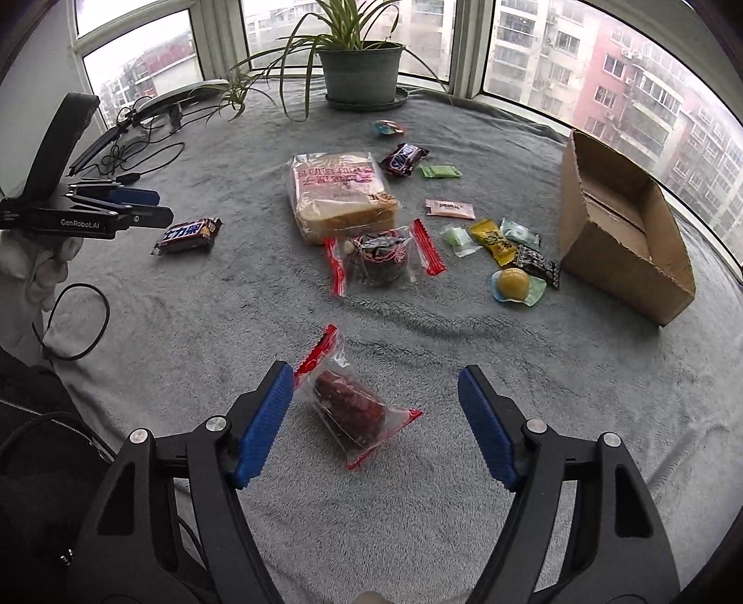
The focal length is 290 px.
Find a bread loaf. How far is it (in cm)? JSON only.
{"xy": [342, 191], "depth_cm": 22.7}
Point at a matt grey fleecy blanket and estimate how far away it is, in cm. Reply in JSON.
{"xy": [465, 465], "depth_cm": 14.9}
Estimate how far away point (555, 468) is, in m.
0.052
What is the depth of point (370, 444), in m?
0.138
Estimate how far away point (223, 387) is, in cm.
17.7
